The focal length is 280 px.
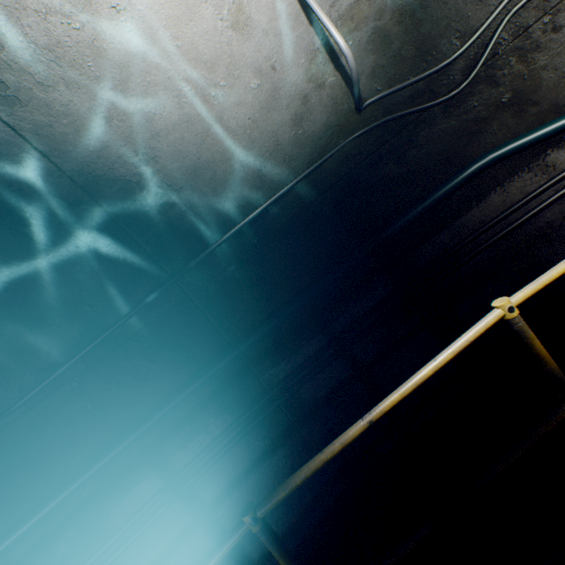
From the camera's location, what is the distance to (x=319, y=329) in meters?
2.54

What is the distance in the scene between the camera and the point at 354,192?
2.46m

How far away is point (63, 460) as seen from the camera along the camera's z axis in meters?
2.04

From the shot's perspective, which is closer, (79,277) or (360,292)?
(79,277)

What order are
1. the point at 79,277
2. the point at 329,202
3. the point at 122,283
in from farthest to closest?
the point at 329,202, the point at 122,283, the point at 79,277

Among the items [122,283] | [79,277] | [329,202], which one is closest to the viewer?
[79,277]

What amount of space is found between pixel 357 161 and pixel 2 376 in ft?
10.1

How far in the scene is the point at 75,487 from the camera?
196 cm

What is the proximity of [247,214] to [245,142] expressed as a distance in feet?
1.77

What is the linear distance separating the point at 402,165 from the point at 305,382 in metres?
2.05

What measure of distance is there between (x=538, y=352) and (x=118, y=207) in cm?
252

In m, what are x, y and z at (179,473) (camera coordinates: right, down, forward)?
(-0.81, 1.50, 2.21)

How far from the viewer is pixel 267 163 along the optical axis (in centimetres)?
226

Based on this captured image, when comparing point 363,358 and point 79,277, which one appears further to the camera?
point 363,358

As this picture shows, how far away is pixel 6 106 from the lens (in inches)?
58.5

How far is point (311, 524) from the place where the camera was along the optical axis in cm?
246

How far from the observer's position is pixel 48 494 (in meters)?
1.99

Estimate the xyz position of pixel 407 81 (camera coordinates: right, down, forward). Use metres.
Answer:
(0.94, -1.51, 2.13)

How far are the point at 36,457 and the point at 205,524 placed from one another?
52.8 inches

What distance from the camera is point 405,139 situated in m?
2.37

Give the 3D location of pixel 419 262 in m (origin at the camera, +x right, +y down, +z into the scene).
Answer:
(1.24, -0.18, 2.55)

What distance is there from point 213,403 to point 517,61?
3.71m
